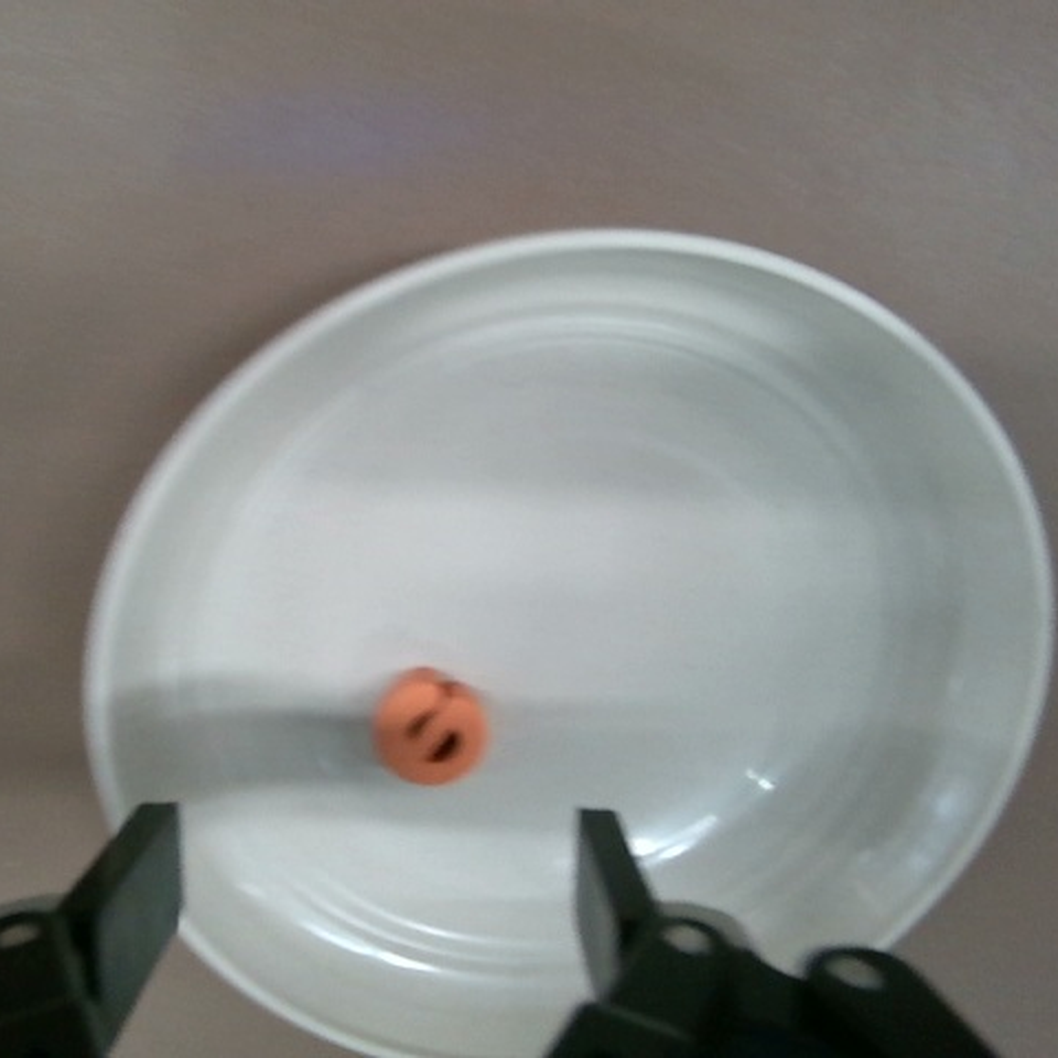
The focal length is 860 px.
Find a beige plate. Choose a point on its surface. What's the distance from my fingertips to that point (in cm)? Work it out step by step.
Where the fingertips would meet: at (383, 843), depth: about 16.4 cm
Beige plate: at (832, 441), depth: about 17.3 cm
Ahead = object depth - fingertip depth = 17.3 - 16.4 = 0.9 cm
Right of the fingertips: about 9.1 cm
Down from the fingertips: about -7.8 cm
Total distance = sqrt(ahead^2 + right^2 + down^2) = sqrt(0.9^2 + 9.1^2 + (-7.8)^2) = 12.0 cm
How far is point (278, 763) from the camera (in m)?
0.194
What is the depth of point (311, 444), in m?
0.168
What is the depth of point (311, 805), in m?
0.199
